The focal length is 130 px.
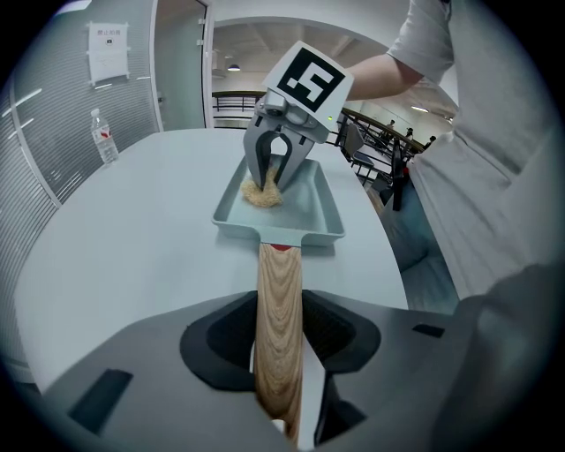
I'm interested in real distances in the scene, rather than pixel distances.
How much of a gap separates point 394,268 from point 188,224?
1.091 feet

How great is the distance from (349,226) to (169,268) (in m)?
0.27

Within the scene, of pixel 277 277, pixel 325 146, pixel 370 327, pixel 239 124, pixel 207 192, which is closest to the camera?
pixel 370 327

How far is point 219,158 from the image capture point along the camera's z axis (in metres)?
0.30

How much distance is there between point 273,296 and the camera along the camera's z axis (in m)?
0.10

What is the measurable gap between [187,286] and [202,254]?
4.3 cm

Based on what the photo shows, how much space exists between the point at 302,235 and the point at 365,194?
26.3 centimetres

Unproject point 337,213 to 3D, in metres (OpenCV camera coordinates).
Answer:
(0.081, -0.018, 0.176)

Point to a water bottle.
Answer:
(103, 137)

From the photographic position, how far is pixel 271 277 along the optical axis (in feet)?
0.34

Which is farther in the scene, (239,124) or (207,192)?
(239,124)

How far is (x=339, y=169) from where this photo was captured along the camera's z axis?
34.5 centimetres

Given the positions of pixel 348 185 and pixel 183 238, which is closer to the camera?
pixel 183 238

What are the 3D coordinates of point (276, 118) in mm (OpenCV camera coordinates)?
(-3, -139, 145)

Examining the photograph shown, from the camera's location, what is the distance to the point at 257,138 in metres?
0.16

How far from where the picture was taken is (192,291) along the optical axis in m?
0.12

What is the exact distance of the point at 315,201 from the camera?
0.24 metres

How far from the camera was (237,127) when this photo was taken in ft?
6.10
